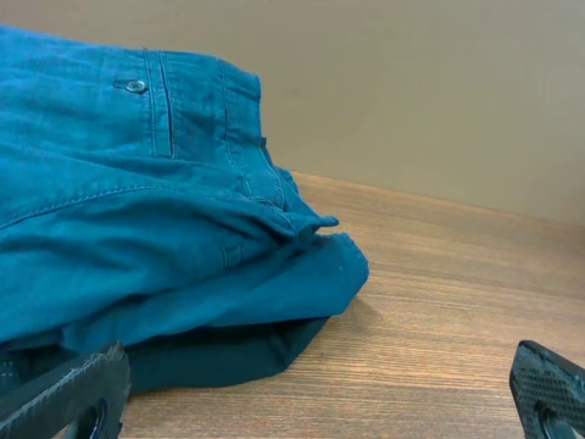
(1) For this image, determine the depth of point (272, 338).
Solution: Maybe 11.6 in.
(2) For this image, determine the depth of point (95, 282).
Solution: Maybe 8.4 in.
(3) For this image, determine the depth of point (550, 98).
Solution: Maybe 22.3 in.
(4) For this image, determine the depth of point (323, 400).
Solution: Maybe 11.3 in.
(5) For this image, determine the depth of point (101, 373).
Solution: Maybe 3.4 in.
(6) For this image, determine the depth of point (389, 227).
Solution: Maybe 21.1 in.
